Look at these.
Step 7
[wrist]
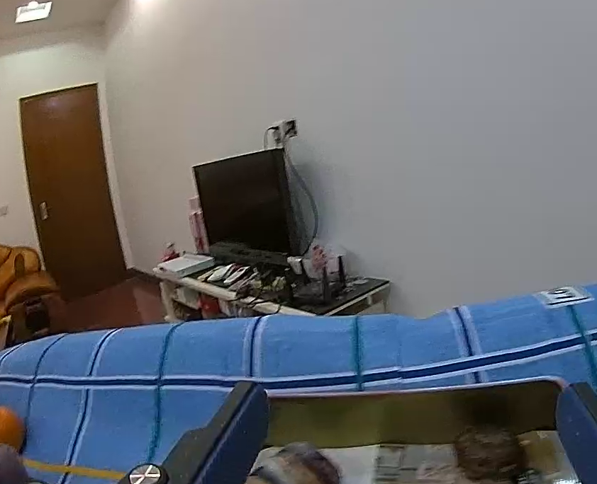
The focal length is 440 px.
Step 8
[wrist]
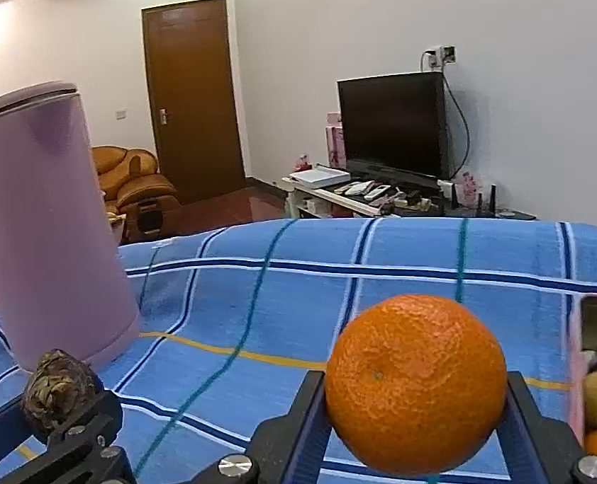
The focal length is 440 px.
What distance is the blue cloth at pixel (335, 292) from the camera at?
0.3 metres, roughly.

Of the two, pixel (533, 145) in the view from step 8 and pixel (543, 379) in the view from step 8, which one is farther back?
Pixel (533, 145) in the view from step 8 is further away.

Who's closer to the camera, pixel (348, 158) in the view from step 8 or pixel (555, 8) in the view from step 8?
Pixel (555, 8) in the view from step 8 is nearer.

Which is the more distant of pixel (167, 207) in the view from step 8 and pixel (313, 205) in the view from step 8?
Pixel (167, 207) in the view from step 8, I'd say.

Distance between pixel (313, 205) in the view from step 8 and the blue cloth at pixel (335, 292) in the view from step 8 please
roughly 2.1 metres

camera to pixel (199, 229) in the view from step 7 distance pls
I'd estimate 2.5 metres.

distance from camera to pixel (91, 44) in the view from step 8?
Close to 3.7 metres.

